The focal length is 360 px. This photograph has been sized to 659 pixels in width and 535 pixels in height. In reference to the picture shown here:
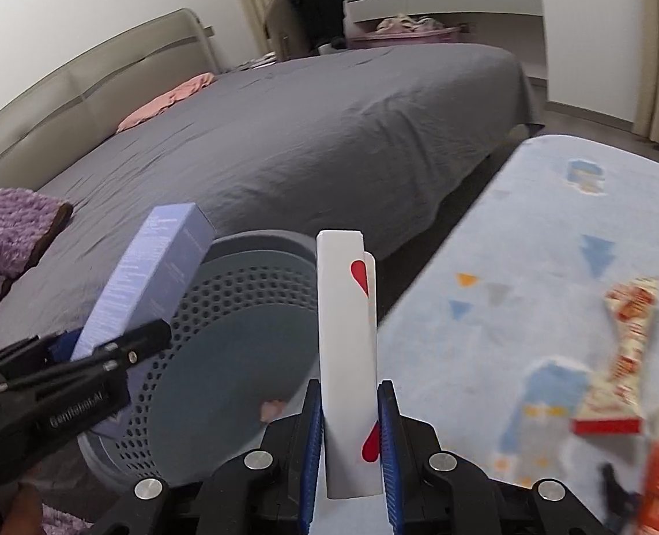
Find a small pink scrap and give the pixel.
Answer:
[270,410]

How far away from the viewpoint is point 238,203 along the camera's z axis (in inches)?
17.80

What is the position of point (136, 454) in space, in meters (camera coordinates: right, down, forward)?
(-0.180, 0.163, 0.255)

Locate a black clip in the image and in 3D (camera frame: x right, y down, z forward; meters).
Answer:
[615, 496], at (0.137, 0.105, 0.100)

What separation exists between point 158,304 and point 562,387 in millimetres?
241

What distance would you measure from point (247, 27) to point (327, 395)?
312.7 cm

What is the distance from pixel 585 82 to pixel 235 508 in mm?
2117

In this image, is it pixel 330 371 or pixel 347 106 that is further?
pixel 347 106

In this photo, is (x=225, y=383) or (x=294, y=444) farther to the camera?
(x=225, y=383)

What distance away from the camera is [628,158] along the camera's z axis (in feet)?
1.08

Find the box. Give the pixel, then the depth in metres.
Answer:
(145, 283), 0.183 metres

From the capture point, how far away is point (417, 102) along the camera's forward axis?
627 millimetres

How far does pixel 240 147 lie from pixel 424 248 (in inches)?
20.56

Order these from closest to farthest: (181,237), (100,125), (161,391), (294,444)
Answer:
(294,444) < (181,237) < (161,391) < (100,125)

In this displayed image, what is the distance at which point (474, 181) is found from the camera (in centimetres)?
106.9

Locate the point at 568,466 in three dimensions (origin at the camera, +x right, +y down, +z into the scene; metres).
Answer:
(0.125, 0.100, 0.132)

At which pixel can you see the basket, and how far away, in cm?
(209,381), 40.7 cm

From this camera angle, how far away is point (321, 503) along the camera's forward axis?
0.16 metres

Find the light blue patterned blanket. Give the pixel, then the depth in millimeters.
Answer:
[549, 231], 265 millimeters

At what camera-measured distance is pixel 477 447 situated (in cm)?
15.8

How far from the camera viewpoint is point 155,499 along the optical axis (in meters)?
0.06

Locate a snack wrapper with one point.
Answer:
(624, 358)

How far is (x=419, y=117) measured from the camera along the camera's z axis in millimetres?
632
